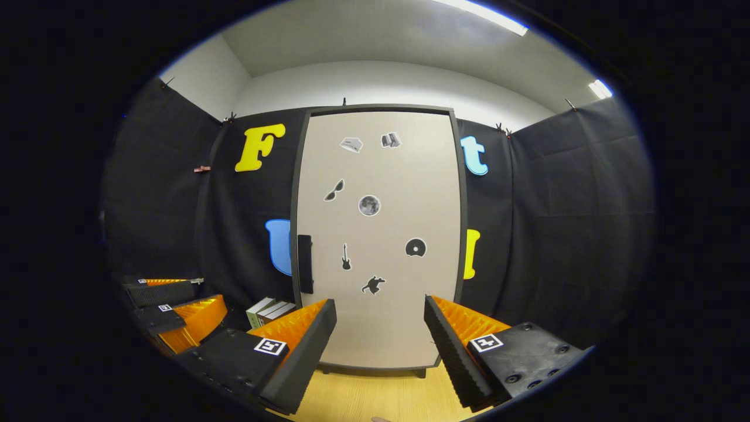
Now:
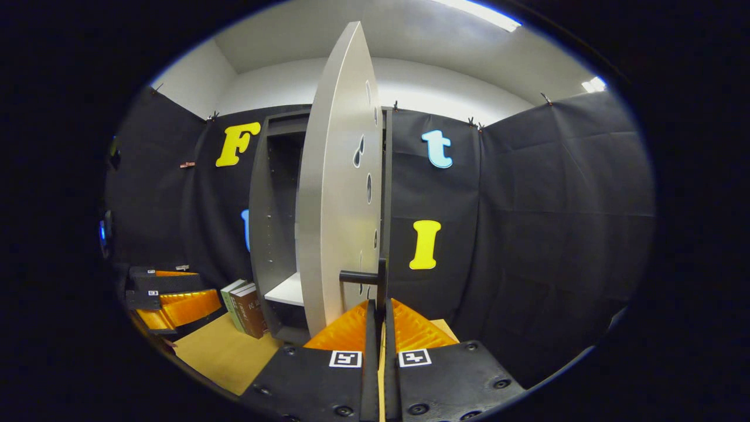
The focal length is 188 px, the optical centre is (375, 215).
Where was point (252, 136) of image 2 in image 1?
[276, 138]
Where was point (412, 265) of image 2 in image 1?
hidden
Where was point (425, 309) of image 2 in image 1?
hidden
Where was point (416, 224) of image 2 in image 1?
hidden
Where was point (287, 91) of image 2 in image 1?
[309, 95]
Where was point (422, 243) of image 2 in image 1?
hidden
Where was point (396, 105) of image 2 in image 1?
hidden
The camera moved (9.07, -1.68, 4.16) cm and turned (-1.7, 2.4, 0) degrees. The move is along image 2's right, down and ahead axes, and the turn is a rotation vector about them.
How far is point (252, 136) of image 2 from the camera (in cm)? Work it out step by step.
Same point in image 1: (276, 138)
Lens distortion: too large to triangulate
Estimated depth ≈ 82.3 cm
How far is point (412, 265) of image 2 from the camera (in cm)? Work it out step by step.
Same point in image 1: hidden, so can't triangulate
Estimated depth ≈ 95.0 cm
